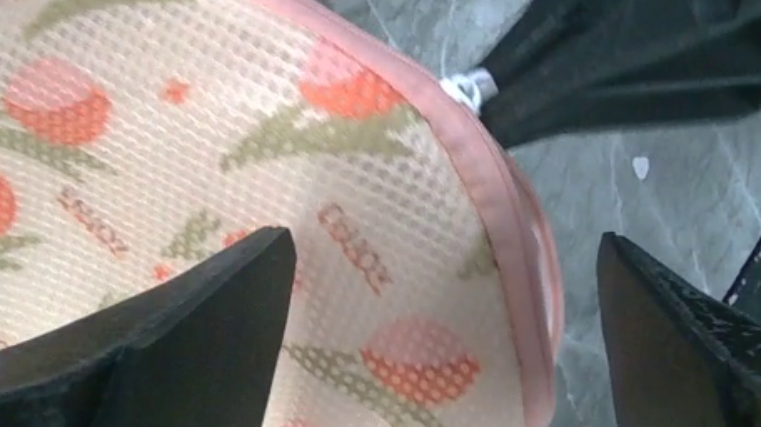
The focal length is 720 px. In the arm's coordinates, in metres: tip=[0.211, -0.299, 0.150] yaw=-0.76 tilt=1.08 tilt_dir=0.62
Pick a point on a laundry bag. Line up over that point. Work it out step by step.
Laundry bag: pixel (154, 110)
Where the gripper would land: (439, 245)
Offset right in the picture ~ -0.059 m
Offset up in the picture ~ 0.029 m
Picture right, in the arm's axes = (cos(yaw), sin(yaw)) = (cos(-0.76), sin(-0.76)) = (0.725, -0.689)
Picture up, in the arm's axes = (-sin(yaw), cos(yaw)) = (0.689, 0.725)
Move = offset right * picture right + offset up * picture up = -0.059 * (0.725, -0.689) + 0.029 * (0.689, 0.725) = (-0.023, 0.062) m
New position = tip + move = (0.211, -0.299) + (-0.023, 0.062) = (0.188, -0.237) m
Distance to move = sqrt((-0.023)**2 + 0.062**2) = 0.066 m
Lined up before the move (within 0.02 m)? 0.066 >= 0.02, so no
